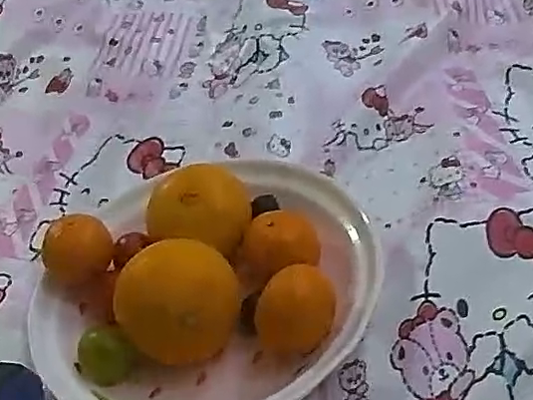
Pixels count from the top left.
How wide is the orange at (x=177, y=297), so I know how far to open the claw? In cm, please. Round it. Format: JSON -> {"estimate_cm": 6}
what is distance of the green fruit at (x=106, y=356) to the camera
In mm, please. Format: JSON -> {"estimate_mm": 297}
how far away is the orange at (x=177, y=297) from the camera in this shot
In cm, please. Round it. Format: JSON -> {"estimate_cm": 28}
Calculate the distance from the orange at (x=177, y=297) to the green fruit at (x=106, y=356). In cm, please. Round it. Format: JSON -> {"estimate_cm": 5}
